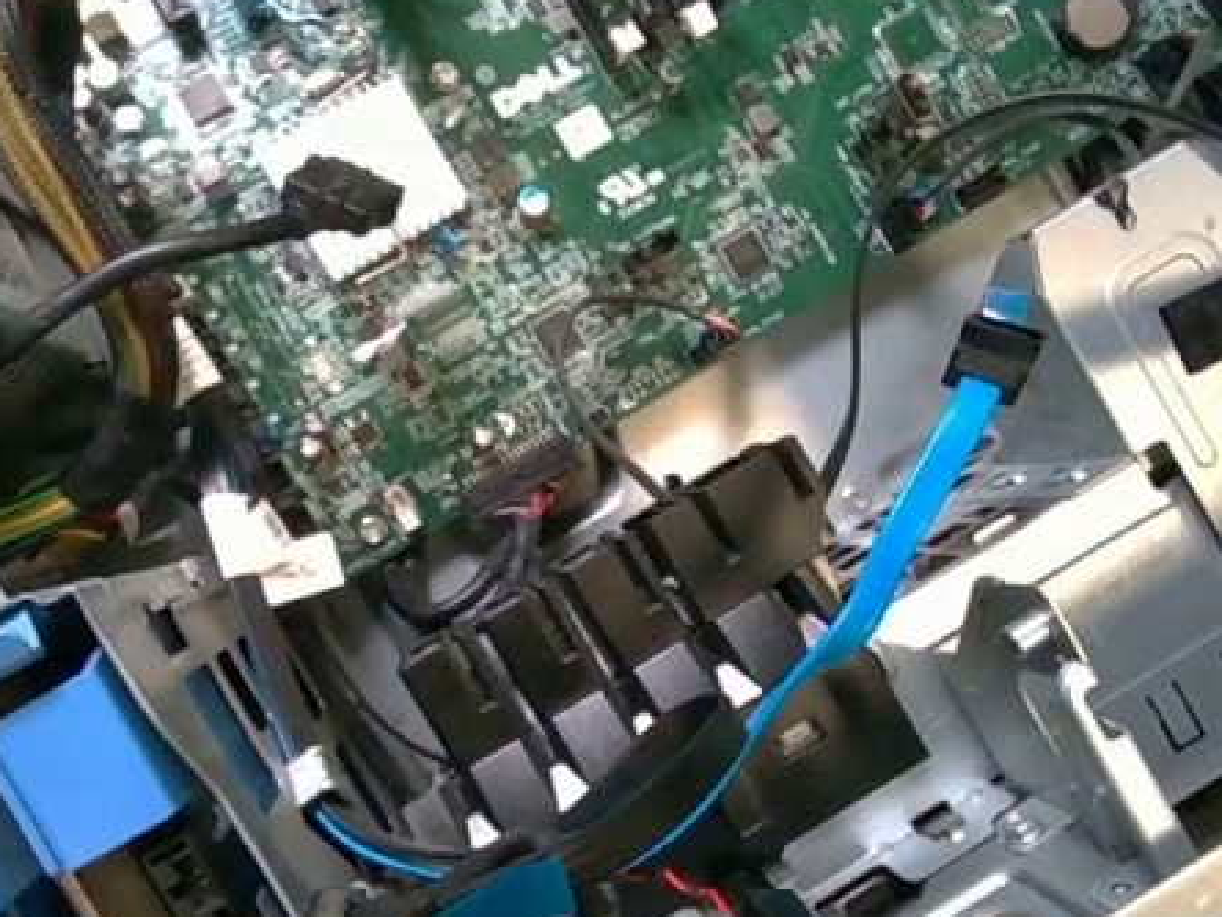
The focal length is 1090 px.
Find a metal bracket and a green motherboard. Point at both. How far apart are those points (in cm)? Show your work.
Metal bracket: pixel (1036, 659), depth: about 18.2 cm
Green motherboard: pixel (705, 169), depth: about 30.9 cm
Difference across the image: about 12.6 cm
Depth difference = 30.9 - 18.2 = 12.7 cm
Straight-line distance = sqrt(difference across the image^2 + depth difference^2) = sqrt(12.6^2 + 12.7^2) = 17.9 cm
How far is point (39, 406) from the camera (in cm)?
27.4
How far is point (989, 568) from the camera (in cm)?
23.2
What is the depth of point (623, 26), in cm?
29.0
